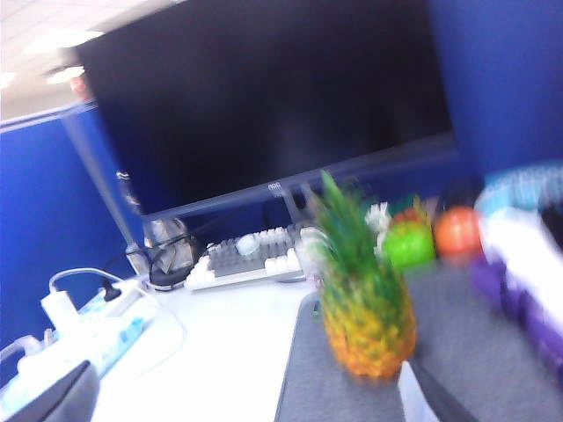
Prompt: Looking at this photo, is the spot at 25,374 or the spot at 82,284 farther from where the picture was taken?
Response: Farther: the spot at 82,284

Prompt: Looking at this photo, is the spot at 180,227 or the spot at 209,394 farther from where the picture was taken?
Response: Farther: the spot at 180,227

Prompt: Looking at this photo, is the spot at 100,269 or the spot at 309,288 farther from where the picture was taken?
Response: Farther: the spot at 100,269

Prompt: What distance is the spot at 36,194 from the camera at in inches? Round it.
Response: 36 inches, roughly.

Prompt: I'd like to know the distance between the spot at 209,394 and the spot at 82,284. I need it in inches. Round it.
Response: Around 22 inches.

